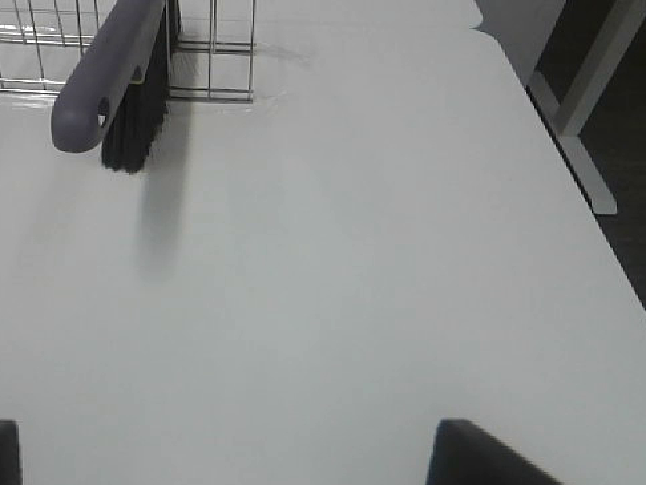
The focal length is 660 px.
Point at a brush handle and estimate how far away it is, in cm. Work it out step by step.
Position in the image: (113, 63)
Endpoints: (83, 57), (127, 84)
Span in the image = √((127 - 83)² + (84 - 57)²) = 52 px
Actual span ≈ 3.0 cm
Depth = focal length · actual span / span in the image = 660 · 3.0 / 52 = 38.1 cm
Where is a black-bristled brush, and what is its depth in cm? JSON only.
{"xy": [113, 98], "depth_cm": 38.1}
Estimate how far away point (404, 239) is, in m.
0.491
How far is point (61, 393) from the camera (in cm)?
39.4
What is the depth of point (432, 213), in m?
0.510
